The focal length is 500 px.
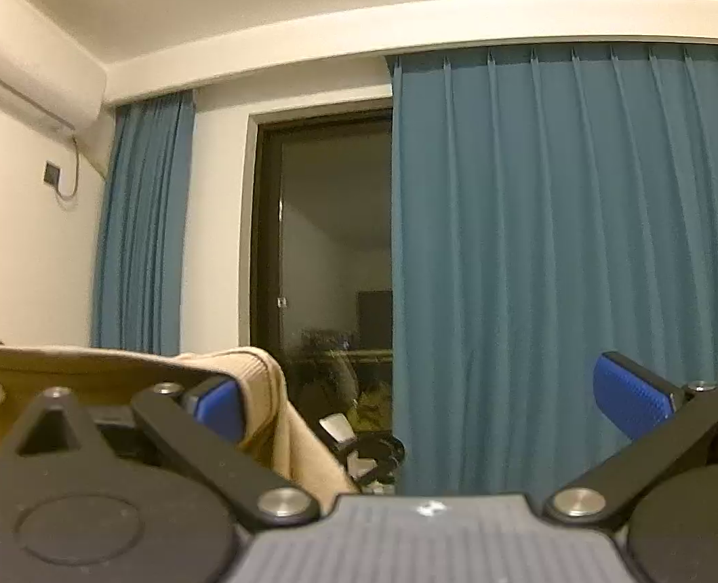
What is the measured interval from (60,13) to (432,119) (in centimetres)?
169.3

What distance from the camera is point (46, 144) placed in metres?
1.81

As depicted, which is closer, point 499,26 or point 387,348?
point 499,26

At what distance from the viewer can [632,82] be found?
59.62 inches

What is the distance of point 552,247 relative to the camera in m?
1.58

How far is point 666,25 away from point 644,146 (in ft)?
1.67

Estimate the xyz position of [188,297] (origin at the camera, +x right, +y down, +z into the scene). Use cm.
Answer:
(-74.2, 3.5, 210.3)

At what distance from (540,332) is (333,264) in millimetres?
880

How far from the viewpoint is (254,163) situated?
2161 mm

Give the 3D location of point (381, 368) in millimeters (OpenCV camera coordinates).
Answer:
(82, 298, 1943)

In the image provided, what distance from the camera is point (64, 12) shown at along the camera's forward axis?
165.8 cm

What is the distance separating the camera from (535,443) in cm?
156.3

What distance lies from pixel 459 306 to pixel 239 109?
132.5 cm

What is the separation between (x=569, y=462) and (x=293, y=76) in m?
1.88

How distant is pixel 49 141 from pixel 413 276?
1.66 m

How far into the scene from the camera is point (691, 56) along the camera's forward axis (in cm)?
142.1

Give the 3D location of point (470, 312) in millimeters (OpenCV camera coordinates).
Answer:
(373, 74, 1668)

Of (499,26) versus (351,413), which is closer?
(499,26)

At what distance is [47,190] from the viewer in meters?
1.84

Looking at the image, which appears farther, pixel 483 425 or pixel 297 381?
pixel 297 381

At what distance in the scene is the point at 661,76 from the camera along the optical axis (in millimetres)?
1465
